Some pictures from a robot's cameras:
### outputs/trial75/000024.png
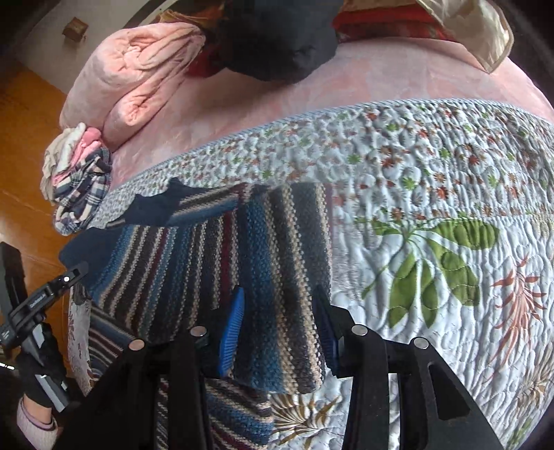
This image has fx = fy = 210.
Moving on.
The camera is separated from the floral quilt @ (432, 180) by fifteen centimetres.
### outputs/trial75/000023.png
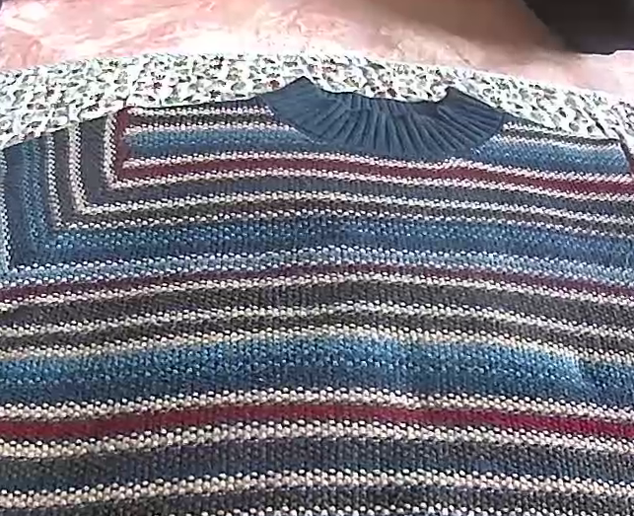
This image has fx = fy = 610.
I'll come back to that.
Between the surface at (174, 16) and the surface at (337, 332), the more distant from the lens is the surface at (174, 16).
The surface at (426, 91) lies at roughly fifty-three centimetres from the camera.
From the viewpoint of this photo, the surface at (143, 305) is thirty-three centimetres away.
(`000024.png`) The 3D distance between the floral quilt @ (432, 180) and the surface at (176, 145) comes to forty-five centimetres.
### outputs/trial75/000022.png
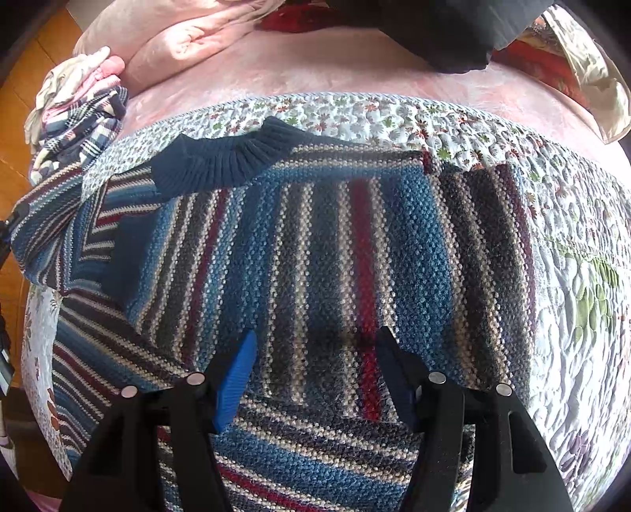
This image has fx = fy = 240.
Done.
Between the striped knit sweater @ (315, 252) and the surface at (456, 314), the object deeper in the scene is the striped knit sweater @ (315, 252).
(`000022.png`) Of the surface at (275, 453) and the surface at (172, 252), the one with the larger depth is the surface at (172, 252).
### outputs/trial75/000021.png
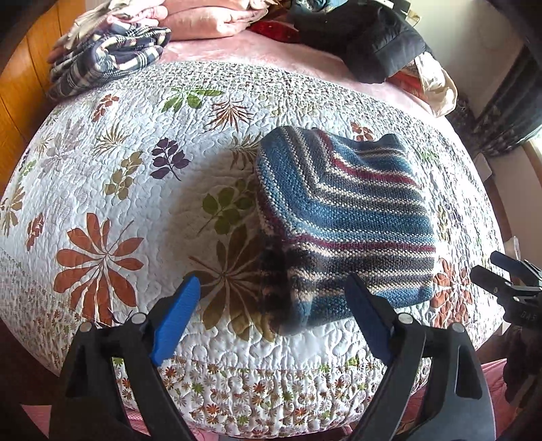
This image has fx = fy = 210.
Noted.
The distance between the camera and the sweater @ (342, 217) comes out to twenty-three centimetres.
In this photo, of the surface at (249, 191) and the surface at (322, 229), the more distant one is the surface at (249, 191).
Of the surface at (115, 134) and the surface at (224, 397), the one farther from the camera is the surface at (115, 134).
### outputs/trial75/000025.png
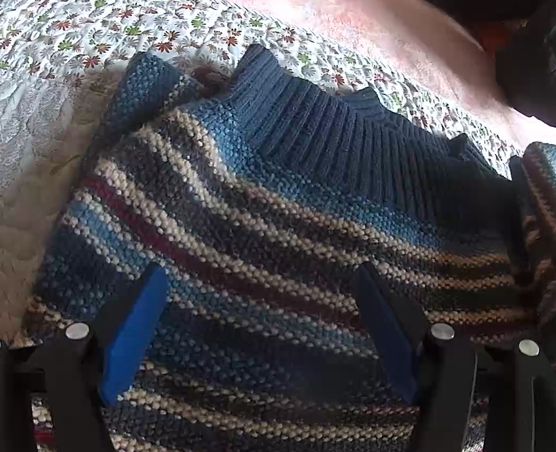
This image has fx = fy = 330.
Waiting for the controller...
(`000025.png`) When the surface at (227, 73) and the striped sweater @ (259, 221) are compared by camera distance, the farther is the surface at (227, 73).
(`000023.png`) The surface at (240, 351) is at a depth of thirty-one centimetres.
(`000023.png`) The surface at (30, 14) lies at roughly sixty-six centimetres from the camera.
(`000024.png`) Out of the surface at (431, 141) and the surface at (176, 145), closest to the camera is the surface at (431, 141).
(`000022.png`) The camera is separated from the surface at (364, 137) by twenty centimetres.
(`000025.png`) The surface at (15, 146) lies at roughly sixteen centimetres from the camera.
